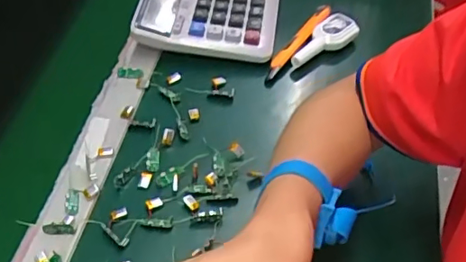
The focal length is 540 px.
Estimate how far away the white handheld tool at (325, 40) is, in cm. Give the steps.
Edges: (291, 68), (354, 20)
True span across the view ≈ 8.8 cm
Span in the image = √((354 - 291)² + (68 - 20)²) = 79 px
Depth = focal length · true span / span in the image = 540 · 8.8 / 79 = 60.2 cm
